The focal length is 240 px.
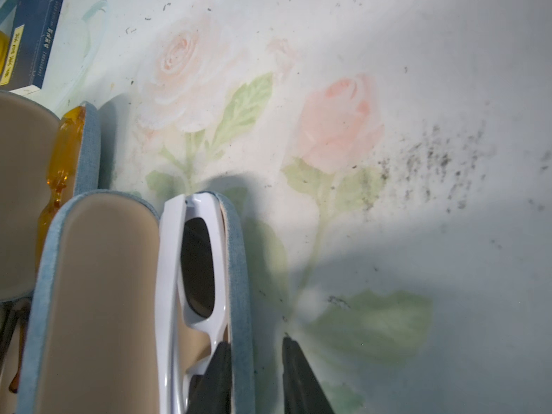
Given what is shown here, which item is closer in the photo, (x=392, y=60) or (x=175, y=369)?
(x=175, y=369)

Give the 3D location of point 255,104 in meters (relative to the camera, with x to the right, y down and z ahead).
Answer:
(-0.014, -0.062, 0.155)

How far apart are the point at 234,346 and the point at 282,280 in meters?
0.041

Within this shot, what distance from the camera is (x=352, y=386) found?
10.8 cm

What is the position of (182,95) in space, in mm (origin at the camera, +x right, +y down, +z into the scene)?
(-76, -83, 184)

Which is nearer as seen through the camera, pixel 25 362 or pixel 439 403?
pixel 25 362

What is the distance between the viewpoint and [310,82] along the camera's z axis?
0.469 ft

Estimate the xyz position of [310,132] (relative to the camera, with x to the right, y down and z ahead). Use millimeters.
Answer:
(19, -39, 137)

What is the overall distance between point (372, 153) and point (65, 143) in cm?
23.6

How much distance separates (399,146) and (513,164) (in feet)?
0.131

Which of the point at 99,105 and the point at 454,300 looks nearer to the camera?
the point at 454,300

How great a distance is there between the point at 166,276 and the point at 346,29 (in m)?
0.158

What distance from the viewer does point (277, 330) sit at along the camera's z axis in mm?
124

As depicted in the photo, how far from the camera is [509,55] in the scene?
11.0cm

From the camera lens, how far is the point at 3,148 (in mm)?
169

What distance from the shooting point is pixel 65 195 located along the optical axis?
0.170 metres

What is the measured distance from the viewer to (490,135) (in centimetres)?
10.7

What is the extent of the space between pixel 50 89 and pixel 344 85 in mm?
374

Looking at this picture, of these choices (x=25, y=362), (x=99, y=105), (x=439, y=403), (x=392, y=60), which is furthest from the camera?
(x=99, y=105)

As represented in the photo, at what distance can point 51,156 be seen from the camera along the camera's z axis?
7.53 inches

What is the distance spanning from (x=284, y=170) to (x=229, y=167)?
3.9 cm

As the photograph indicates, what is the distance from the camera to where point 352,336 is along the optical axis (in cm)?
11.1

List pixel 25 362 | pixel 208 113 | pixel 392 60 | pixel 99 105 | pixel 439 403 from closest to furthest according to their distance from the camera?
pixel 25 362 → pixel 439 403 → pixel 392 60 → pixel 208 113 → pixel 99 105
